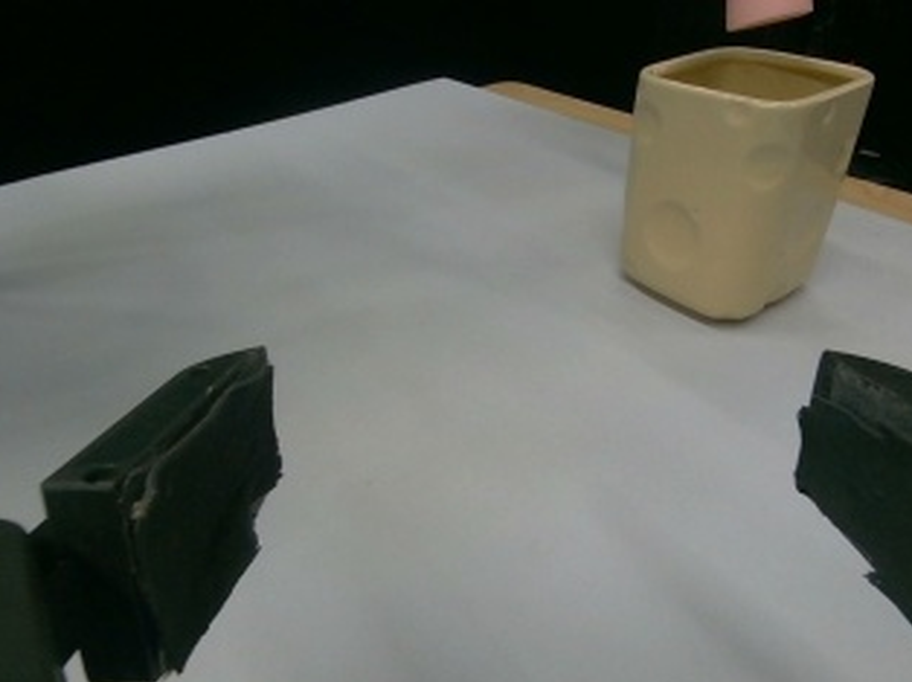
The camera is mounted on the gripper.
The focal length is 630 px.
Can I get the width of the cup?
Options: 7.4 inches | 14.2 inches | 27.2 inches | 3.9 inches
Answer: 3.9 inches
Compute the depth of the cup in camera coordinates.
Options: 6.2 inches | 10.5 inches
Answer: 10.5 inches
